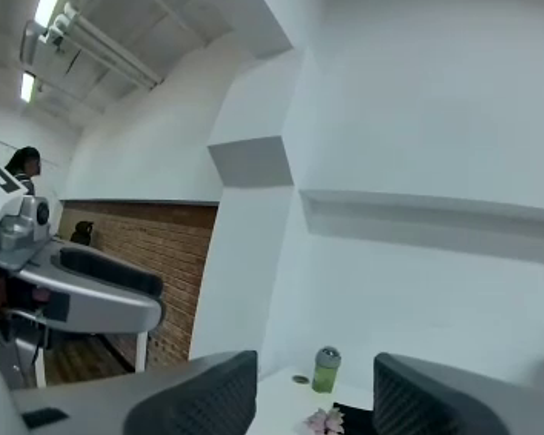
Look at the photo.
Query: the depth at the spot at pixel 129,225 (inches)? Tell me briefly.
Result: The spot at pixel 129,225 has a depth from the camera of 83.4 in.
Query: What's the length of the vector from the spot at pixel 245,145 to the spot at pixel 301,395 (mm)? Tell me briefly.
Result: Going straight from the spot at pixel 245,145 to the spot at pixel 301,395 covers 948 mm.
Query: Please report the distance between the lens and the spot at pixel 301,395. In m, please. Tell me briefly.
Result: The spot at pixel 301,395 appears at a camera distance of 0.620 m.
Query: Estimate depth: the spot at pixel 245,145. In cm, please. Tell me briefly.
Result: The z-distance from the camera to the spot at pixel 245,145 is 95.0 cm.
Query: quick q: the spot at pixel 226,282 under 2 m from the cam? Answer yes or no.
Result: yes
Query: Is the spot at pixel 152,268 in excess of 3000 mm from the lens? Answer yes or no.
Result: no
